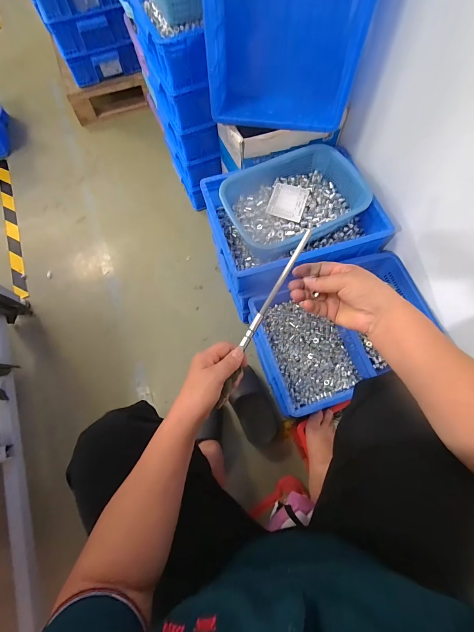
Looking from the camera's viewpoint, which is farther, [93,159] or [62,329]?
[93,159]

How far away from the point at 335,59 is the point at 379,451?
0.793 meters

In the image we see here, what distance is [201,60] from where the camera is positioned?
0.685 m

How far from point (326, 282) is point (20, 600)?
835 mm

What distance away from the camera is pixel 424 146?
597mm

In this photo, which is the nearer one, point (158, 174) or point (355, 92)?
point (355, 92)

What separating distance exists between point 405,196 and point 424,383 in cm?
54.9

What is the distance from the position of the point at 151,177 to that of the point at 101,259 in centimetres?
46.0

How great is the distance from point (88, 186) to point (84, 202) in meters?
0.082

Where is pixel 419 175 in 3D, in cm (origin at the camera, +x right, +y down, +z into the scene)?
(40.4, -31.2, 63.1)

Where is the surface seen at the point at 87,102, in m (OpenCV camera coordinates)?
(-0.646, -0.928, 1.233)

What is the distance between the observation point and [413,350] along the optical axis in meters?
0.317

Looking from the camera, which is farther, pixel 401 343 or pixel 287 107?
pixel 287 107

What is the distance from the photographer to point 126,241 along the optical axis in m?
1.124

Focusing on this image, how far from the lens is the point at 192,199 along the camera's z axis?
41.60 inches

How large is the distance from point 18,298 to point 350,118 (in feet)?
3.661

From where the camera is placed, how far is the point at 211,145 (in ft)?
2.973

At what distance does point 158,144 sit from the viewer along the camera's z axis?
1.293m

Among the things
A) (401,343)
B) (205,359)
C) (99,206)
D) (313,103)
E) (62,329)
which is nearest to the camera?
(401,343)

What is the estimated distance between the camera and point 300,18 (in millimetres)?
608

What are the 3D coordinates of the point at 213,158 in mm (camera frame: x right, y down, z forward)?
(-78, -519, 934)

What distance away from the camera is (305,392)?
2.339ft

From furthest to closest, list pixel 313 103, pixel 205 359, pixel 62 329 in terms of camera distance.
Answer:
pixel 62 329 > pixel 313 103 > pixel 205 359
